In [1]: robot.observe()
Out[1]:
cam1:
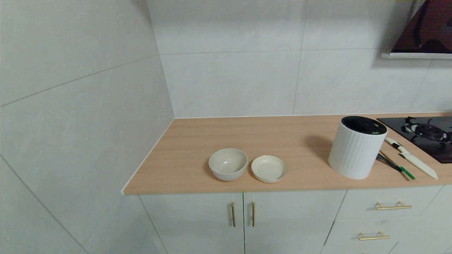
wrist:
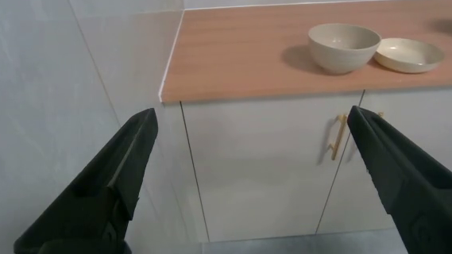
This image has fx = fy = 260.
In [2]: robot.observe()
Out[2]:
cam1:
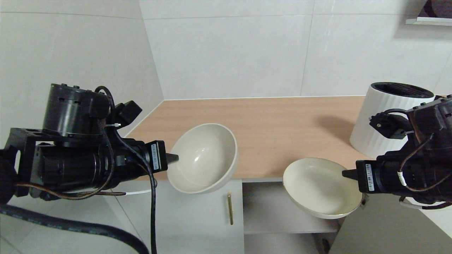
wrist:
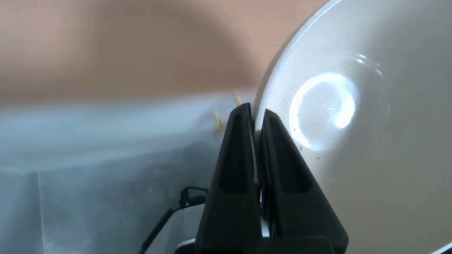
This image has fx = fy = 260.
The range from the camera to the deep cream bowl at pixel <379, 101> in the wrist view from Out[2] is 15.6 centimetres.
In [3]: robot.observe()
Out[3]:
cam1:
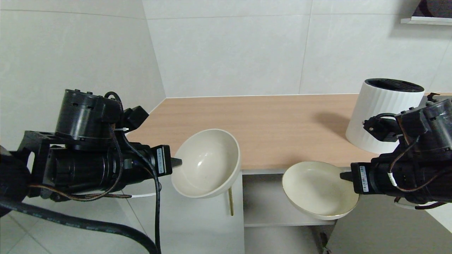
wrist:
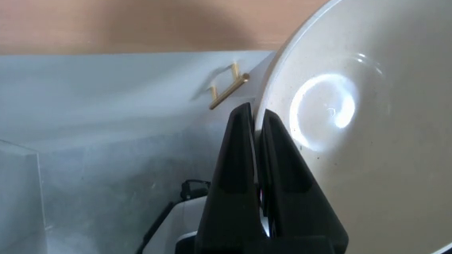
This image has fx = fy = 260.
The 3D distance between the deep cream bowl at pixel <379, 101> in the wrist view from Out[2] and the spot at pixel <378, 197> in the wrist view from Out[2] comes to 6.0 centimetres.
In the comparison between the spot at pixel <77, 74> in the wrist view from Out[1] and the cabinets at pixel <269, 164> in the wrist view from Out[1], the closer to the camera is the spot at pixel <77, 74> in the wrist view from Out[1].
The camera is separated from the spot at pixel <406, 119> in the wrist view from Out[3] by 15.4 centimetres.
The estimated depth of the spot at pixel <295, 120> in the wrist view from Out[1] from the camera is 56.6 centimetres.
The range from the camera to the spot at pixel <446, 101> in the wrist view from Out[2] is 14.0 centimetres.
